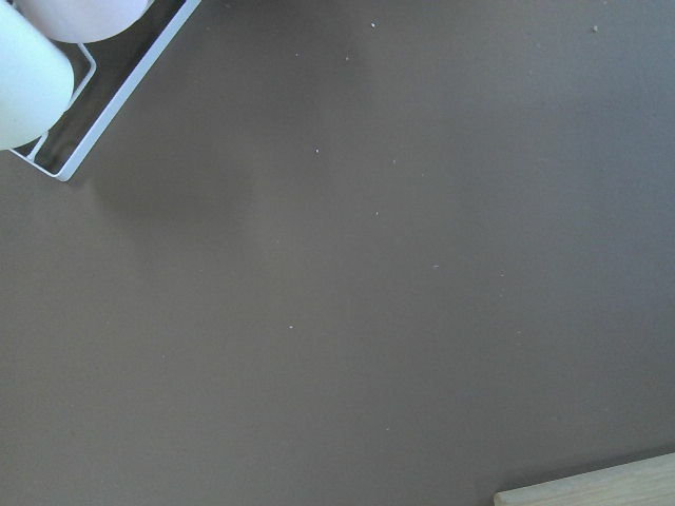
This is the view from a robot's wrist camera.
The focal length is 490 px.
How far back from the lens is the spot at pixel column 160, row 306?
[a] 0.233 metres [b] 0.543 metres [c] 0.829 metres [d] 0.355 metres
d

Say whether the spot at pixel column 417, row 336 is located less than 0.5 metres from the camera that shot this.
[a] Yes [b] No
a

From this vantage point, how far off is the spot at pixel column 561, row 63?
[a] 0.388 metres [b] 0.557 metres
a

i need the depth for the spot at pixel column 153, row 292
[a] 1.561 metres [b] 0.745 metres [c] 0.356 metres
c

Say how far the spot at pixel column 160, row 306 is from the spot at pixel column 417, row 336.
[a] 0.128 metres [b] 0.188 metres [c] 0.277 metres
b

How far does the camera sit from the spot at pixel column 70, row 448?
[a] 0.343 metres [b] 1.871 metres [c] 0.604 metres [d] 1.063 metres
a

What's the distance from my viewpoint to the spot at pixel column 540, row 183?
[a] 0.378 metres [b] 0.933 metres [c] 0.594 metres
a

